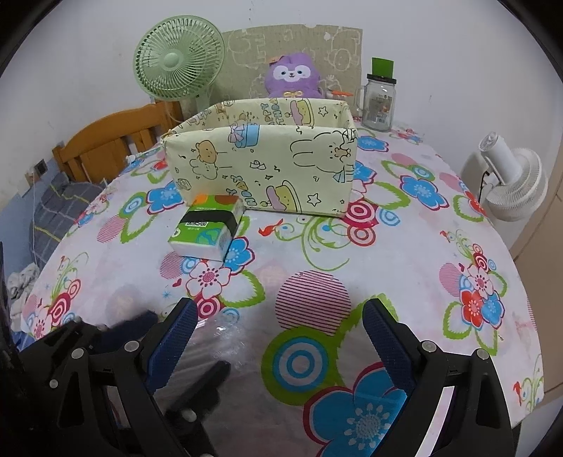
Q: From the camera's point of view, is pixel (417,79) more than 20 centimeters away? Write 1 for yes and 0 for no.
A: 1
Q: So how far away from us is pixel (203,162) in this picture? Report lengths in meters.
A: 0.193 meters
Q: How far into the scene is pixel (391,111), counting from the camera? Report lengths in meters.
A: 0.388 meters
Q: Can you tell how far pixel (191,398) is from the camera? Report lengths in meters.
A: 0.085 meters
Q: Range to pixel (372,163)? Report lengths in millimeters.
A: 308 millimeters
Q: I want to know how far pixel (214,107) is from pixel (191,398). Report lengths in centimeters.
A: 34.0 centimeters
